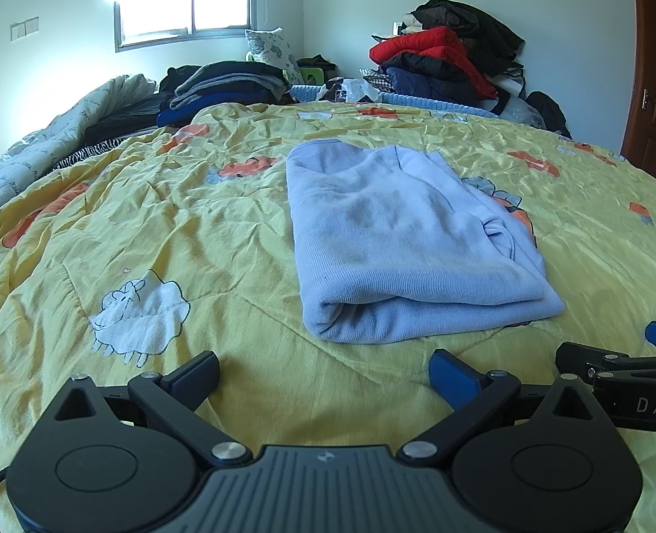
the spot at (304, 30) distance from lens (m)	2.3
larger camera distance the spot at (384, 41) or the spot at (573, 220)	spot at (384, 41)
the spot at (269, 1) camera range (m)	1.9
